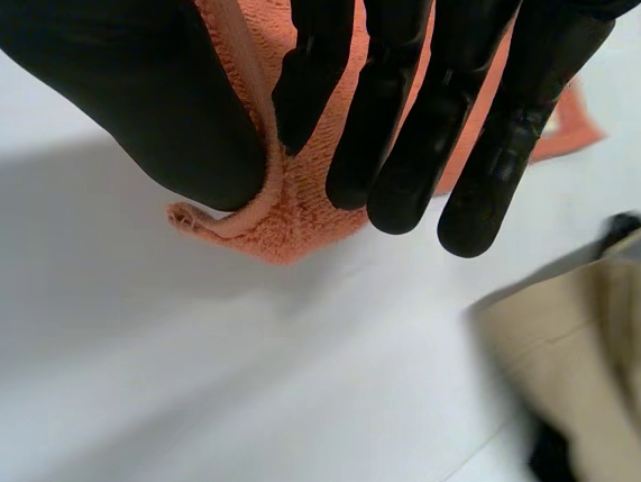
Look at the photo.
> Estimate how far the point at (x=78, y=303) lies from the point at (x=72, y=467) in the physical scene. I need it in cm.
approximately 5.9 centimetres
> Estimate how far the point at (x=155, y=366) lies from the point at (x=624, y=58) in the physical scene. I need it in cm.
approximately 57.1 centimetres
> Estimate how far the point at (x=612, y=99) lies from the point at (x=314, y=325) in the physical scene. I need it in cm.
approximately 42.7 centimetres
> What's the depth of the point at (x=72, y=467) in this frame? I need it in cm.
approximately 16.1 centimetres
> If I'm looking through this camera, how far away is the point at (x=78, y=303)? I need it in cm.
approximately 16.9 centimetres
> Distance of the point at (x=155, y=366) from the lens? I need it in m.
approximately 0.180 metres
